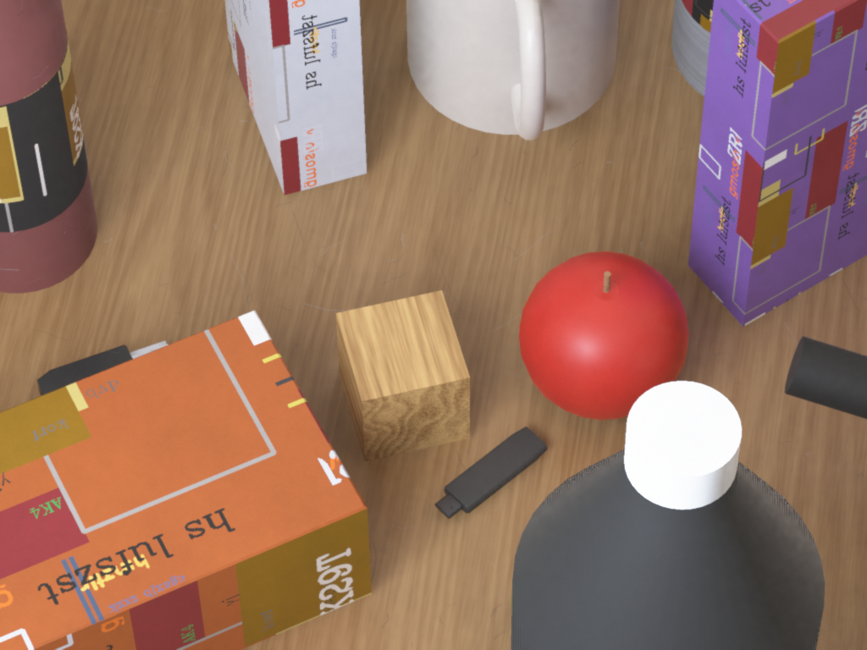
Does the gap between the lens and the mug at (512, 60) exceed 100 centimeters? Yes.
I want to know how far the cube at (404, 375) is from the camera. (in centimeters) Approximately 116.1 centimeters.
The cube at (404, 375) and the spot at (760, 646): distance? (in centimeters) Approximately 32.4 centimeters.
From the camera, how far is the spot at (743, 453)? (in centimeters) Approximately 118.9 centimeters.
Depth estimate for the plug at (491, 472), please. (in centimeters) Approximately 117.9 centimeters.
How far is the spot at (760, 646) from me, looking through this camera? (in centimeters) Approximately 86.1 centimeters.
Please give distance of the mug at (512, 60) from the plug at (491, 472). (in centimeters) Approximately 17.1 centimeters.
